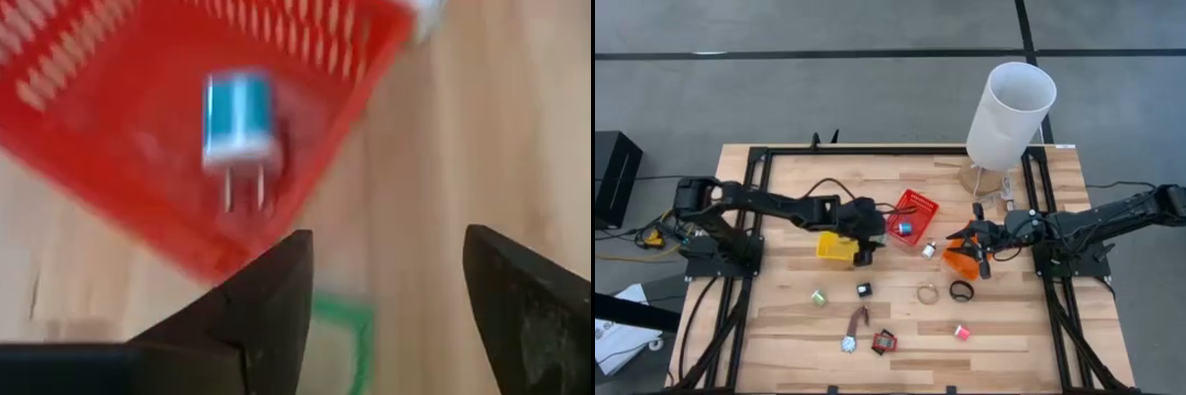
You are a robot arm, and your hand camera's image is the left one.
<question>For a student exercise: find the displacement, in the gripper frame, from the fingertips to the blue-and-white charger at (238, 134).
Options: left: 5.2 centimeters, then up: 0.8 centimeters, then forward: 6.8 centimeters | right: 5.2 centimeters, then up: 0.8 centimeters, then forward: 6.8 centimeters</question>
<answer>left: 5.2 centimeters, then up: 0.8 centimeters, then forward: 6.8 centimeters</answer>
